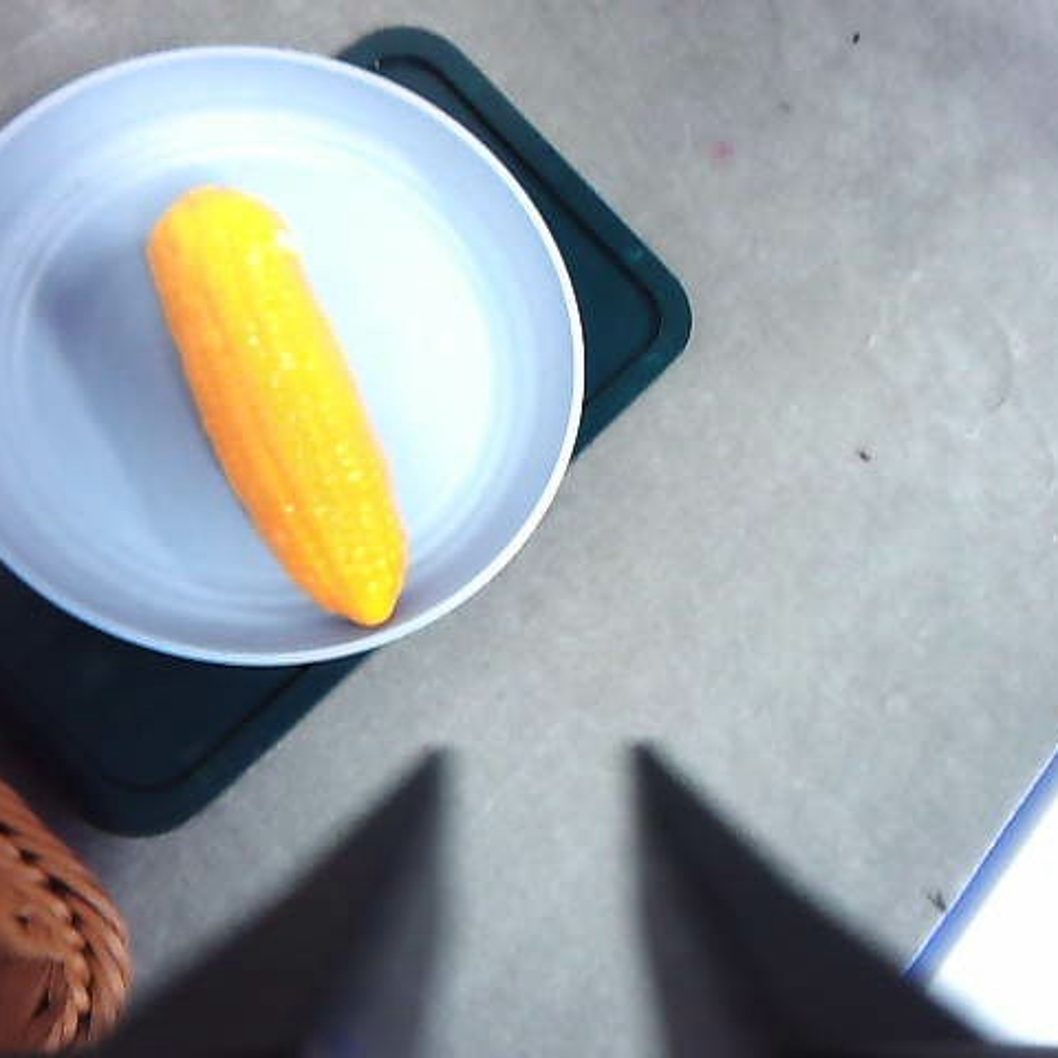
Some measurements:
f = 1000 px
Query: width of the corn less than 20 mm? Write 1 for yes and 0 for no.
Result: 0
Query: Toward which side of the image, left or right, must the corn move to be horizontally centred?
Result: right
